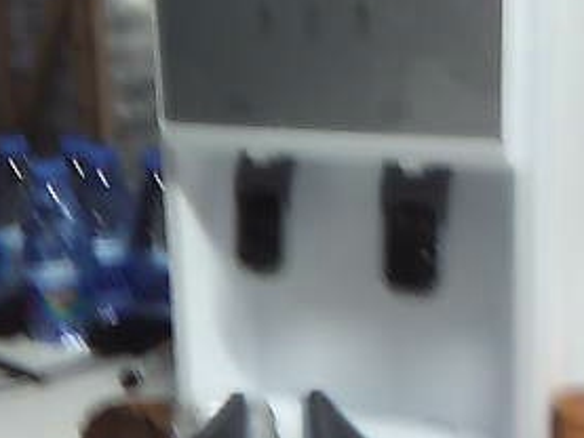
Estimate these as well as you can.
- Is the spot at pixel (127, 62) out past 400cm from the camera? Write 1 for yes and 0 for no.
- 0
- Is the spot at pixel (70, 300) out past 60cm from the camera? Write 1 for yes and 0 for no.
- 1
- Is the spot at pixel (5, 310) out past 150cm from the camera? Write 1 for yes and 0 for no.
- 0
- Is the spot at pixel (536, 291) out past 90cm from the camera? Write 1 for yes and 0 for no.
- 0
